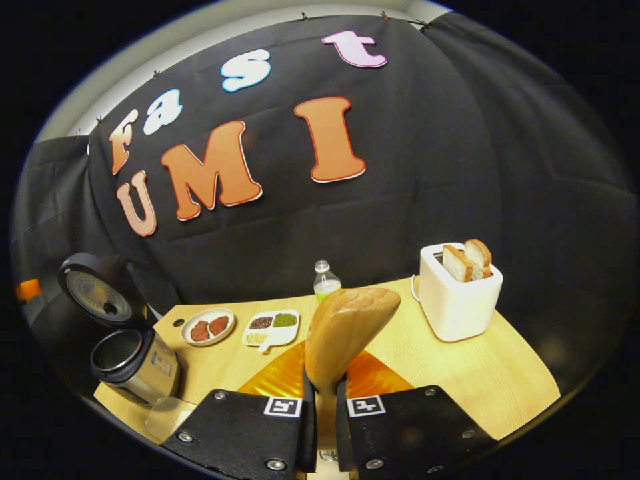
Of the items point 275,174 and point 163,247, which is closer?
point 275,174

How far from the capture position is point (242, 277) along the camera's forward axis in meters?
0.76

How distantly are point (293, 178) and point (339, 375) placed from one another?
61.3 cm

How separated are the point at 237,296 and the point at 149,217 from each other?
0.55m

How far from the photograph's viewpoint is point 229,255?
2.392ft

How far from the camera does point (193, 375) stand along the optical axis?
37.8cm

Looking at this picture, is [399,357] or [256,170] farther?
[256,170]

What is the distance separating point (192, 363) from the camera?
1.396 feet

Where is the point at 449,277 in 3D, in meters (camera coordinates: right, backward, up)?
(0.235, -0.335, -0.075)

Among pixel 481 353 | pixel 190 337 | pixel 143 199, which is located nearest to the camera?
pixel 481 353

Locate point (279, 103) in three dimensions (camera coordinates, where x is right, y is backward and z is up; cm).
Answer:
(-12.9, -53.8, 48.6)

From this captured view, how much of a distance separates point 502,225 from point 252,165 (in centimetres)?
89.5

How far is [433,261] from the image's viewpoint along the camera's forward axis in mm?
414

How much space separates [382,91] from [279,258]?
0.72 metres

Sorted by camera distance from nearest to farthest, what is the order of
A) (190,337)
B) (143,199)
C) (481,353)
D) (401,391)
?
(401,391), (481,353), (190,337), (143,199)

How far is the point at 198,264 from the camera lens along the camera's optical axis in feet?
2.48

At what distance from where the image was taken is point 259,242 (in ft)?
2.30

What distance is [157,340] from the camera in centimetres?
35.1

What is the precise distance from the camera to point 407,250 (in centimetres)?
66.2

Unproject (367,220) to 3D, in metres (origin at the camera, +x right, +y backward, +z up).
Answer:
(0.144, -0.644, 0.069)

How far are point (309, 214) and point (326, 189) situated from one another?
0.10m

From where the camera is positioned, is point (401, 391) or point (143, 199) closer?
point (401, 391)

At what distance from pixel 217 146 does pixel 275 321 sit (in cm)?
65.6
